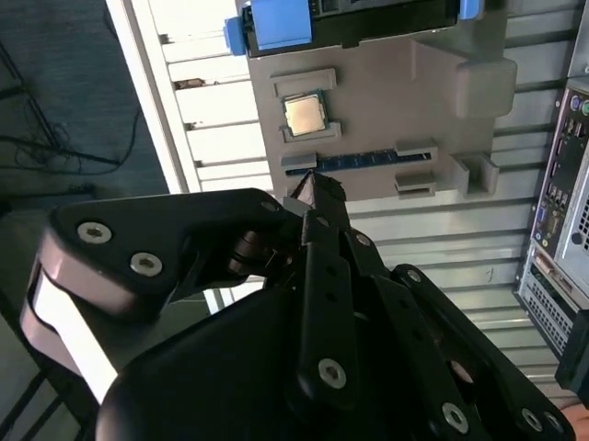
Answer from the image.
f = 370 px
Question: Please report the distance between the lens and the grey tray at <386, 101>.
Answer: 13.0in

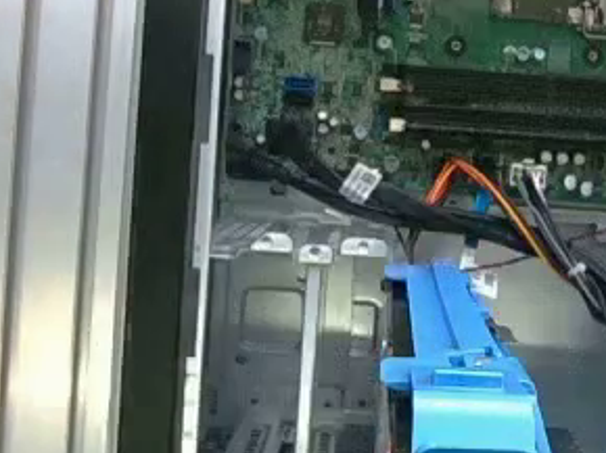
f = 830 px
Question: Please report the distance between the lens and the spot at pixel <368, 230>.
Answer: 15.3in

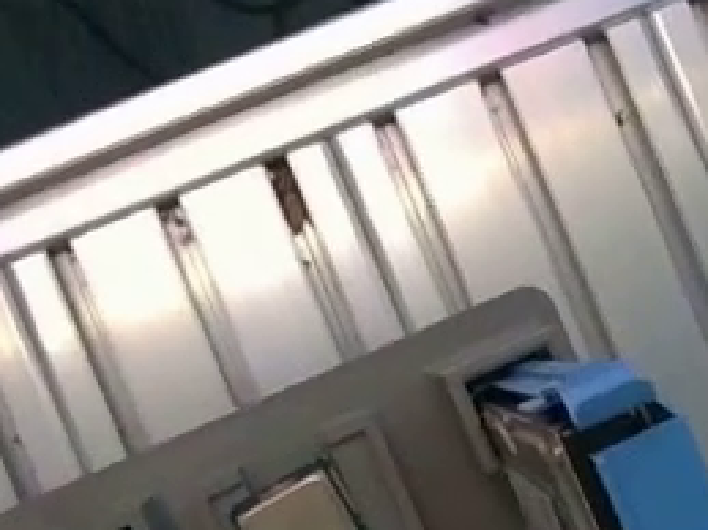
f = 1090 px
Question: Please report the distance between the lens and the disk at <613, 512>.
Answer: 8.3in

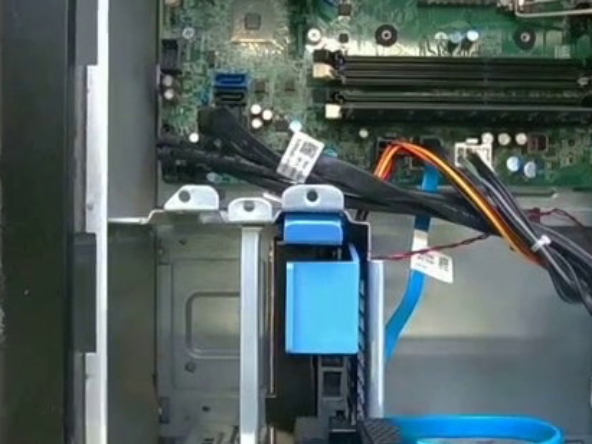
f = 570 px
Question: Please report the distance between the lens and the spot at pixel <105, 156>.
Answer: 6.1in

